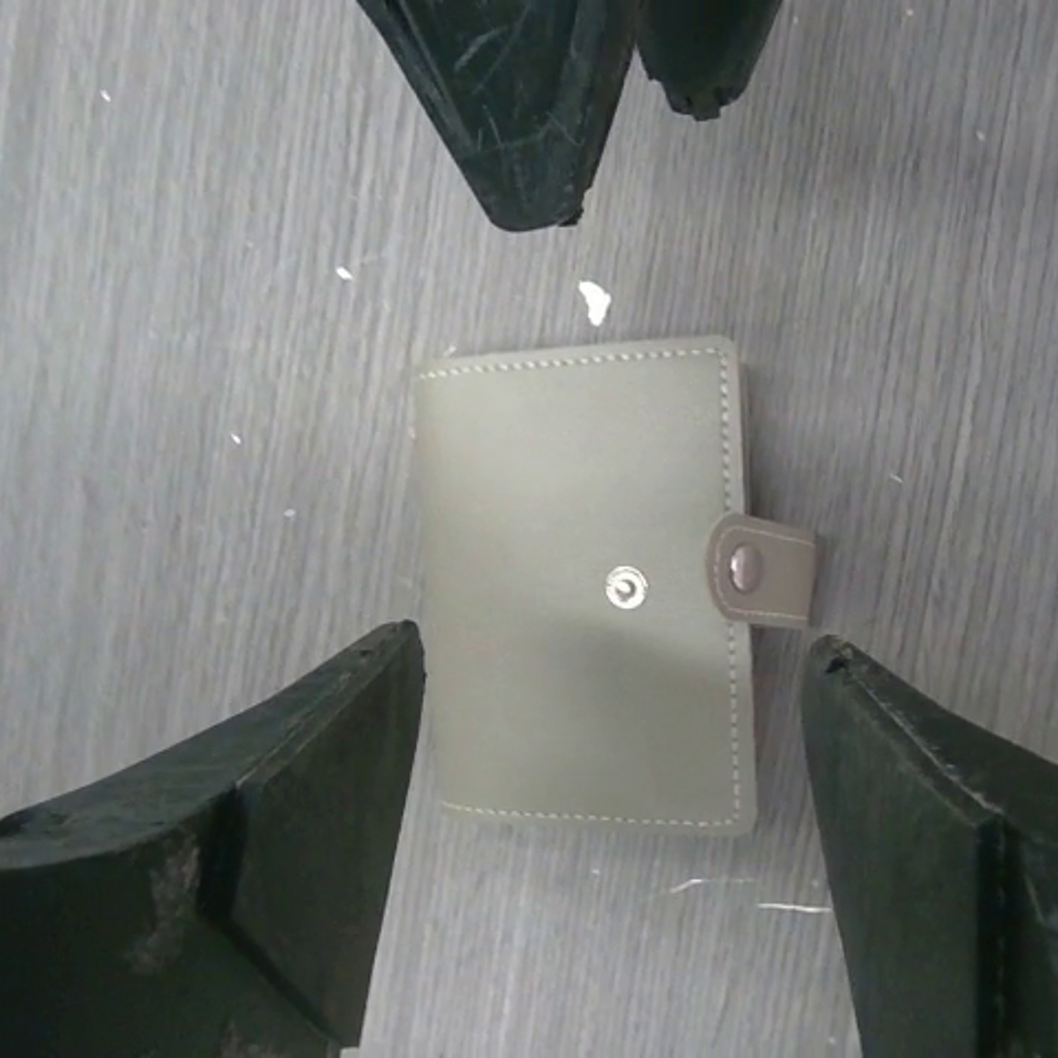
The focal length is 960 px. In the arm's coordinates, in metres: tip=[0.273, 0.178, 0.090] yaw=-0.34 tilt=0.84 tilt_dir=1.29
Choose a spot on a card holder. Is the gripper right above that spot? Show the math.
Card holder: at (607, 567)
Where the gripper would land: (627, 617)
Offset right in the image ≈ -0.005 m
Offset up in the image ≈ 0.011 m
Image right, in the arm's axes = (cos(yaw), sin(yaw)) = (cos(-0.34), sin(-0.34)) = (0.943, -0.333)
Image up, in the arm's axes = (-sin(yaw), cos(yaw)) = (0.333, 0.943)
Move = offset right × image right + offset up × image up = -0.005 × (0.943, -0.333) + 0.011 × (0.333, 0.943) = (-0.001, 0.012) m
New position = tip + move = (0.273, 0.178) + (-0.001, 0.012) = (0.272, 0.190) m
Length of the move = √((-0.001)² + 0.012²) = 0.012 m
Lined up (within 0.02 m)? 0.012 < 0.02, so yes
